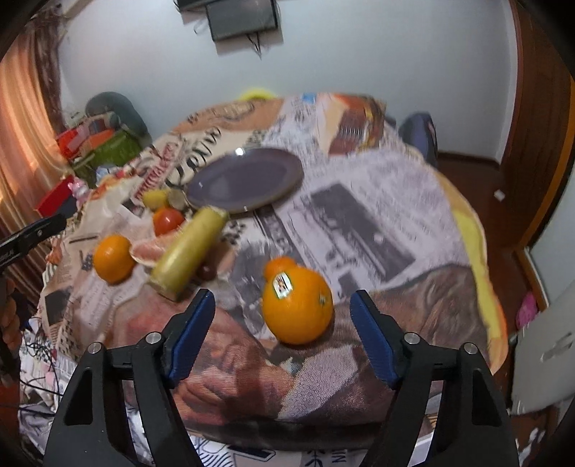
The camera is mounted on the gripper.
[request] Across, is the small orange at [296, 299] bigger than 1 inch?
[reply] yes
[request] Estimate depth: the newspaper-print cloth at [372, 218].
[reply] approx. 10.5 inches
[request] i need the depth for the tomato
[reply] approx. 10.3 inches
